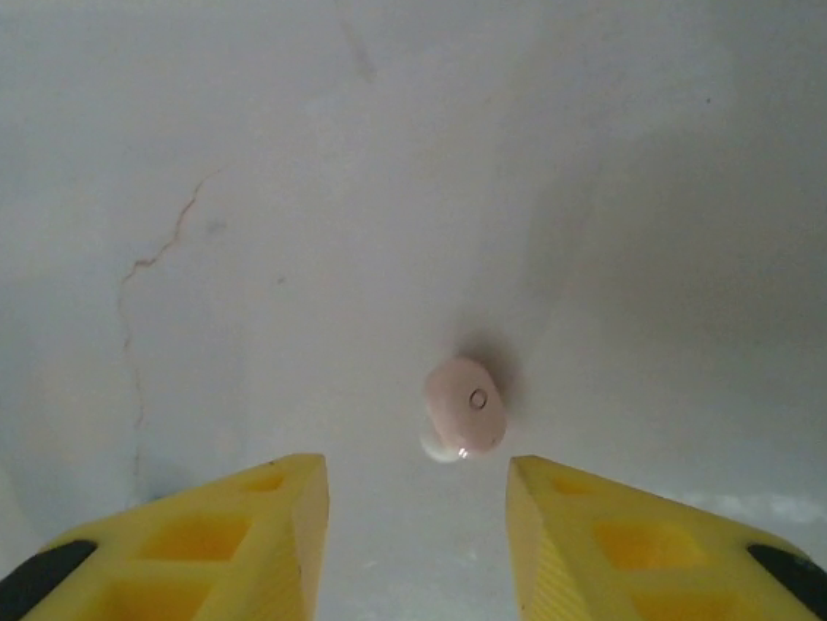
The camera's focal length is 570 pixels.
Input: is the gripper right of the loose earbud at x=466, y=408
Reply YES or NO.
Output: NO.
